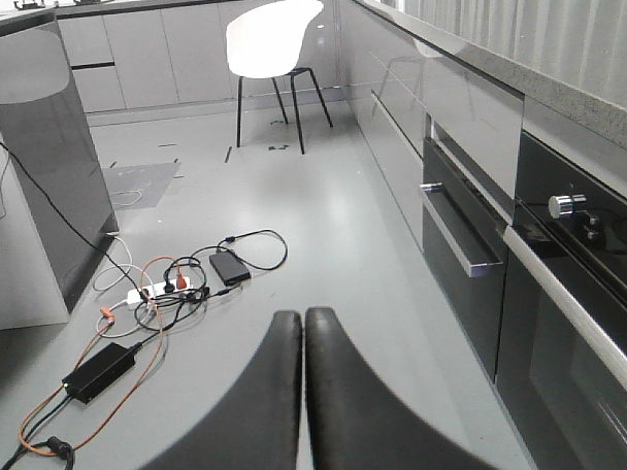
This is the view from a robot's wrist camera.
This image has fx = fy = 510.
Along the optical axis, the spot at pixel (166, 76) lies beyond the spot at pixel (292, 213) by 4.6 feet.
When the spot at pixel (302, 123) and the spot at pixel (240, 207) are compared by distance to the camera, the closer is the spot at pixel (240, 207).
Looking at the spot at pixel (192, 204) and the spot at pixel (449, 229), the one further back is the spot at pixel (192, 204).
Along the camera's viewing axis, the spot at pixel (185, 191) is 8.4 feet out.
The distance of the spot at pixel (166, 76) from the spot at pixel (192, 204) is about 5.4 feet.
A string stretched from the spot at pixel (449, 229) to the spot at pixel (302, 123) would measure 7.6 feet.
